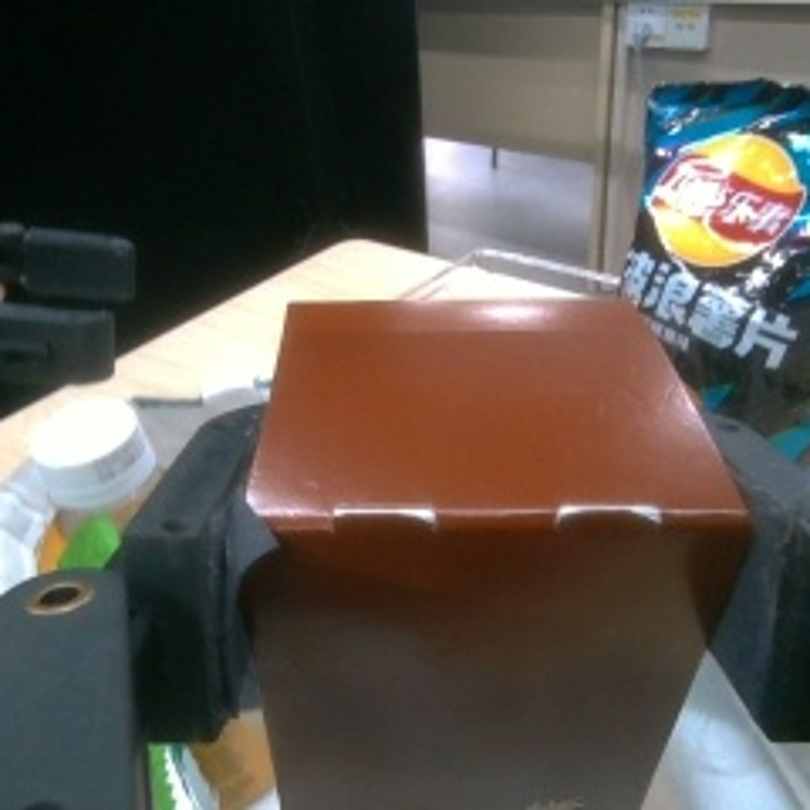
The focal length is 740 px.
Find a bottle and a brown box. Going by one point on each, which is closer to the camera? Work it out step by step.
Bottle: at (89, 450), depth ~ 19.9 cm
Brown box: at (494, 497), depth ~ 7.4 cm
Comparison: 7.4 < 19.9
Closer: brown box
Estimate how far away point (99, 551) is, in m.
0.198
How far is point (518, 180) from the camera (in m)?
2.532
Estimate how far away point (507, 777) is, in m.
0.096
